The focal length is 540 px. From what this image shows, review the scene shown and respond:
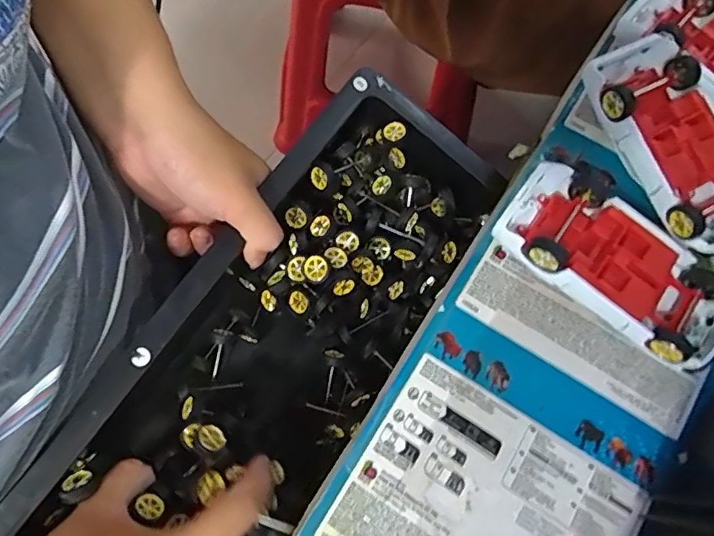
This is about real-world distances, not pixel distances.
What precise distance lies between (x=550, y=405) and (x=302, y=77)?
799 mm

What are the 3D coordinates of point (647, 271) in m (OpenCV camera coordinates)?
(0.151, 0.002, 0.284)

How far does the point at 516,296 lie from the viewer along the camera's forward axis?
0.307 meters

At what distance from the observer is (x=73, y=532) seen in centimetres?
26.4

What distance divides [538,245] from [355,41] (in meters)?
1.113

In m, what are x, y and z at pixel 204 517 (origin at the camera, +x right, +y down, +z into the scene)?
(-0.076, 0.123, 0.266)

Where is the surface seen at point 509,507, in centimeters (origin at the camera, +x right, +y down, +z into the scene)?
(7.6, 11.9, 27.0)

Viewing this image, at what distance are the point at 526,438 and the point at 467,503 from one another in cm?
4.6

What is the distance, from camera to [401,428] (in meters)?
0.282

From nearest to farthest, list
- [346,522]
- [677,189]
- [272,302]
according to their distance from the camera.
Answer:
[346,522] < [677,189] < [272,302]

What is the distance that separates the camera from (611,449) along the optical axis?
282 mm

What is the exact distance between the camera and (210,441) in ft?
1.042

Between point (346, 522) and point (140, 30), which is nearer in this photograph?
point (346, 522)

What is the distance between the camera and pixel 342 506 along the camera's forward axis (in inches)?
10.56

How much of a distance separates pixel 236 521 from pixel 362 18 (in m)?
1.183

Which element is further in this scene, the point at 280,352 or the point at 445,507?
the point at 280,352

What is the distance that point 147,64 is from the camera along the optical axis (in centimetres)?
30.6

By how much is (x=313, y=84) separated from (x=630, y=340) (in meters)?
0.791

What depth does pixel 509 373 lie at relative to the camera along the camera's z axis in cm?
29.4

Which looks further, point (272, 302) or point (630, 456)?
point (272, 302)

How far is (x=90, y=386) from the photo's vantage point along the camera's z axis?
30.2cm

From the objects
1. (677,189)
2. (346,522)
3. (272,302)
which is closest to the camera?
(346,522)

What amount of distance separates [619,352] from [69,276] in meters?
0.293
